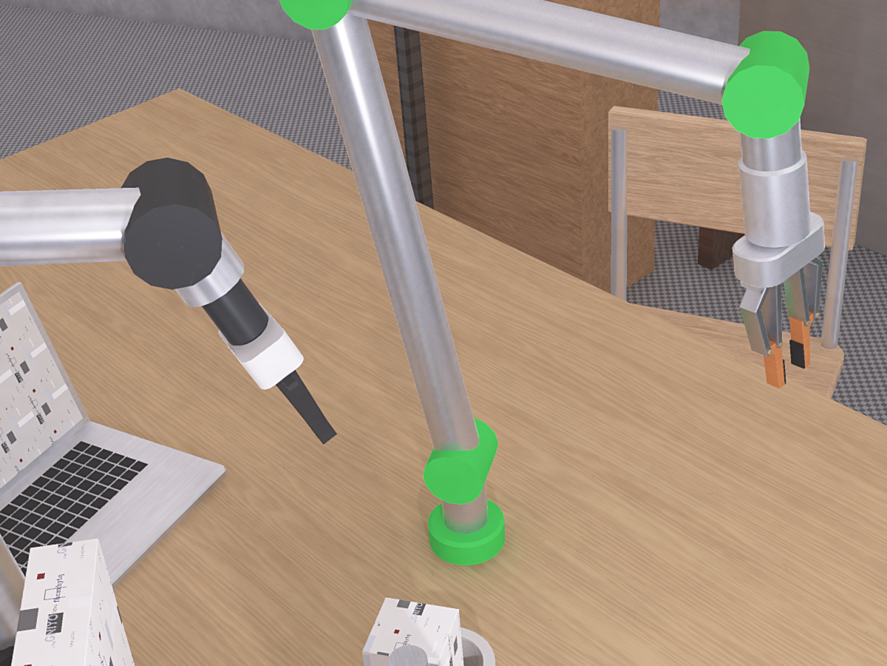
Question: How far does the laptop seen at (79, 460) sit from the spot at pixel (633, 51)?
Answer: That's roughly 3 feet.

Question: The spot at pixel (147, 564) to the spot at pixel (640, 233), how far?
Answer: About 7 feet apart.

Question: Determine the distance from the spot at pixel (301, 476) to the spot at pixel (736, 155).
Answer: I get 3 feet.

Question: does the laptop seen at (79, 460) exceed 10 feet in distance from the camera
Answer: No.

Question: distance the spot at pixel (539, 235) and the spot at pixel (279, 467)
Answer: Around 6 feet, point to point.

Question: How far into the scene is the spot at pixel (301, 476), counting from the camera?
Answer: It's roughly 6 feet from the lens.

